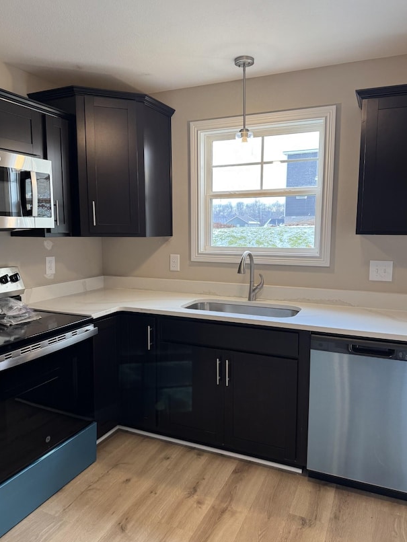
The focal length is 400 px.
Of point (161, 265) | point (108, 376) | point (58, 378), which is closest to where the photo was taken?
point (58, 378)

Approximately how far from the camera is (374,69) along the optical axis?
7.88ft

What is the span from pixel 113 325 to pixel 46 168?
1024mm

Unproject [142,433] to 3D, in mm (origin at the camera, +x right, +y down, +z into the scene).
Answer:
(-405, 1086, 2646)

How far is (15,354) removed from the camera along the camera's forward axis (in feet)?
5.87

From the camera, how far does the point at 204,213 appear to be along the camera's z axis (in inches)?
119

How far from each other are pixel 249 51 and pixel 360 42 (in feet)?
1.97

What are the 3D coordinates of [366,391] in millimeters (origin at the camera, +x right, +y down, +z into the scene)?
(824, 609, 1999)

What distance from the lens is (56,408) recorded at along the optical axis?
82.1 inches

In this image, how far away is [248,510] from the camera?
1.97 meters

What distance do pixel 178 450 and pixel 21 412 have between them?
1035 mm

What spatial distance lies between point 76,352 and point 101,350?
0.73 feet

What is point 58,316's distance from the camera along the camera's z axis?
230 cm

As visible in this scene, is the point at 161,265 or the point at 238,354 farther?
the point at 161,265

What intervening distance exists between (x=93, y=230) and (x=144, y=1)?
1.35 m

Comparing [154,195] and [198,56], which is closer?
[198,56]

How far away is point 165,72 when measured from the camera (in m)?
2.61

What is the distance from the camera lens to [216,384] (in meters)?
2.37

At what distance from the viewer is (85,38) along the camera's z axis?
7.02 feet

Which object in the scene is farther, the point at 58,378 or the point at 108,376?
the point at 108,376

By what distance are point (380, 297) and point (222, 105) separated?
5.51 ft

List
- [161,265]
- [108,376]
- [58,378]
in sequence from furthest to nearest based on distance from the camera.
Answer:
[161,265] → [108,376] → [58,378]

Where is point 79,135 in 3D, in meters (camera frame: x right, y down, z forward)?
(-0.79, -0.86, 2.55)
